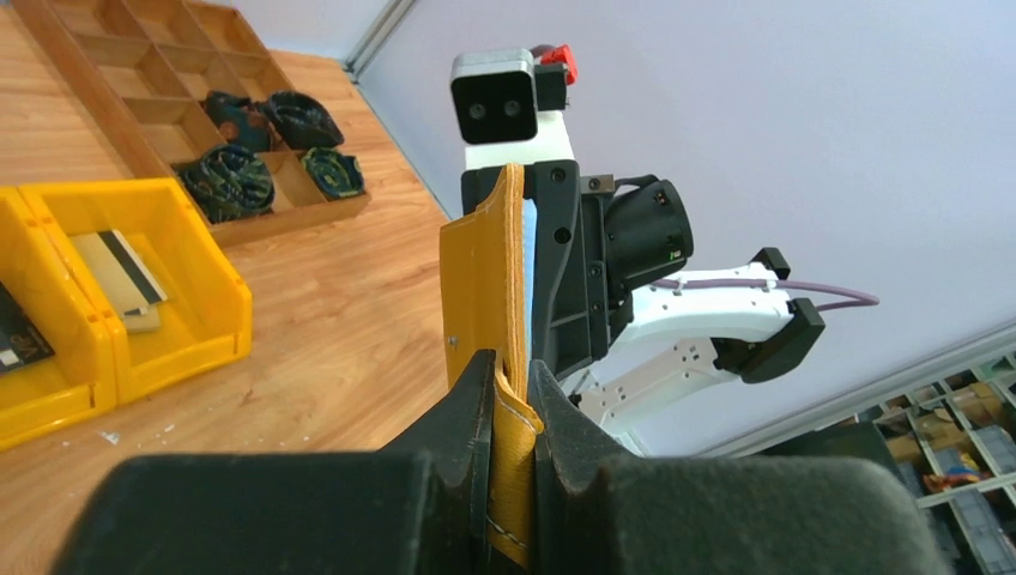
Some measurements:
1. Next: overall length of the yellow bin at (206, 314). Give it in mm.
Probably 184 millimeters.
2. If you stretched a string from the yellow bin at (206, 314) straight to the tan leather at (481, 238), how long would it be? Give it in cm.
Somewhere around 46.0 centimeters.
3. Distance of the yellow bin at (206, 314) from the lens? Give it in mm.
The yellow bin at (206, 314) sits about 506 millimeters away.
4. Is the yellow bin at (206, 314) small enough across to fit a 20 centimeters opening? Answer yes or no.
Yes
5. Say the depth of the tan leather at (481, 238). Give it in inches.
It's about 6.2 inches away.
